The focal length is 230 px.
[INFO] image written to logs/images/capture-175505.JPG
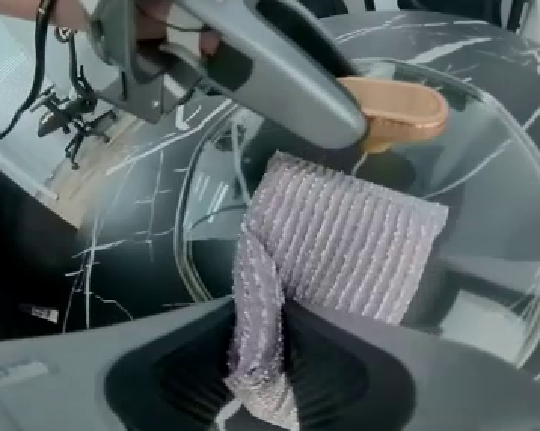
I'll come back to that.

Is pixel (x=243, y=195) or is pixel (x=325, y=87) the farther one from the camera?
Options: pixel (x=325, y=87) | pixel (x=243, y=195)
pixel (x=243, y=195)
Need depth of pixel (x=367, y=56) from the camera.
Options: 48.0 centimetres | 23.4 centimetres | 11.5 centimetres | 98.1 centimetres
23.4 centimetres
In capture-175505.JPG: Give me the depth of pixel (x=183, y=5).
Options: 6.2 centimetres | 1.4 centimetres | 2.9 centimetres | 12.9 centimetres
6.2 centimetres
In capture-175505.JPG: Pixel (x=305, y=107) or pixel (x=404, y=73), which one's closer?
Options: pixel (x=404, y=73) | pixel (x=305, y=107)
pixel (x=305, y=107)
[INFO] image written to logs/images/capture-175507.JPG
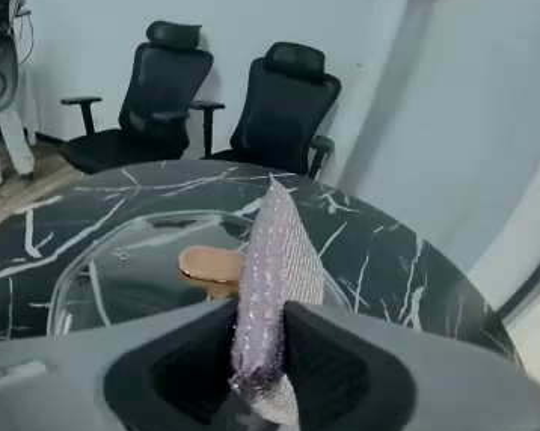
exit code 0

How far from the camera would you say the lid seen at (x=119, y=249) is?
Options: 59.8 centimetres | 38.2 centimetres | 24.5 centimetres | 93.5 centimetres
24.5 centimetres
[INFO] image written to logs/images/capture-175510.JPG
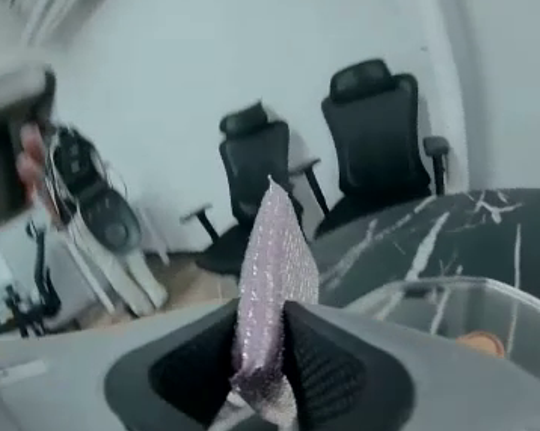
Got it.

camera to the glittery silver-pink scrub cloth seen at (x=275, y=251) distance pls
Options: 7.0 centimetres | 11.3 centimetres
11.3 centimetres
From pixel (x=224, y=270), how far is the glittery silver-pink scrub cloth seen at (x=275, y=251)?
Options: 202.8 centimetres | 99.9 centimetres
99.9 centimetres
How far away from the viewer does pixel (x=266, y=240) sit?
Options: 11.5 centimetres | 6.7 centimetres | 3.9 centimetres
11.5 centimetres
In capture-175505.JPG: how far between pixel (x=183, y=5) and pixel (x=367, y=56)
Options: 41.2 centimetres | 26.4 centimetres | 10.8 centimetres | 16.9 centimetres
26.4 centimetres
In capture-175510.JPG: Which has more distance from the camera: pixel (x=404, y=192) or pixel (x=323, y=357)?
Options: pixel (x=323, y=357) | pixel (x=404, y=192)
pixel (x=404, y=192)
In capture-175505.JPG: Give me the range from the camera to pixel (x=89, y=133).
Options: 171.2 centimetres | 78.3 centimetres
171.2 centimetres
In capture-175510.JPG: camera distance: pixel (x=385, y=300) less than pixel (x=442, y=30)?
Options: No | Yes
Yes
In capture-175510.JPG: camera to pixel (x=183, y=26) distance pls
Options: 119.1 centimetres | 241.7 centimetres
119.1 centimetres
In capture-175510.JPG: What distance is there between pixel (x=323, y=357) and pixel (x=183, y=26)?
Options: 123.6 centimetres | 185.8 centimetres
185.8 centimetres
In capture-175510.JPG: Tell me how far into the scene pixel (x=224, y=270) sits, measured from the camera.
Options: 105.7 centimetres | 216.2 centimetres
105.7 centimetres
